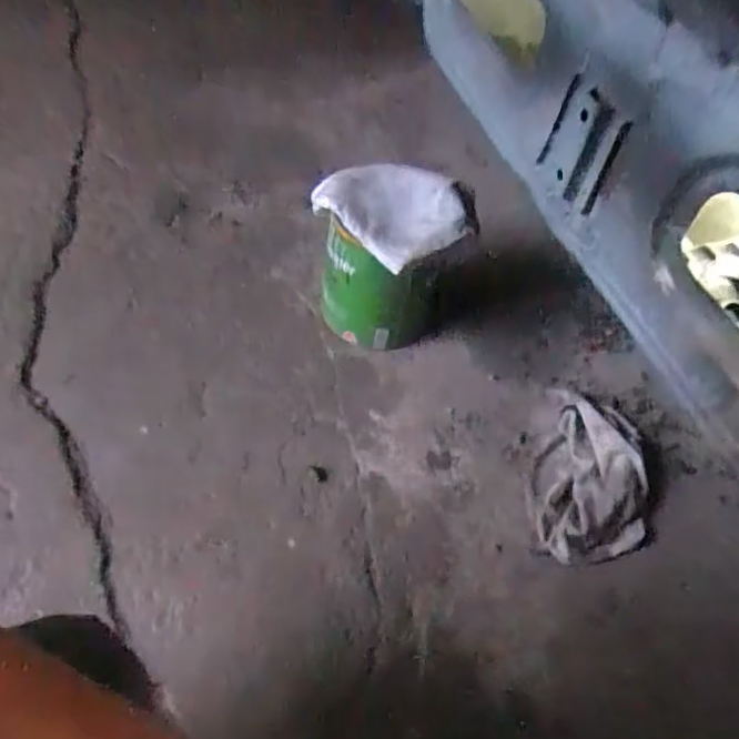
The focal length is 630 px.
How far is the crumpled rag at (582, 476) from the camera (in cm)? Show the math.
Opposite edges: (575, 391), (575, 565)
Physical span ≈ 21.9 cm
Span in the image = 565 - 391 = 174 px
Depth = focal length * physical span / span in the image = 630 * 21.9 / 174 = 79.3 cm
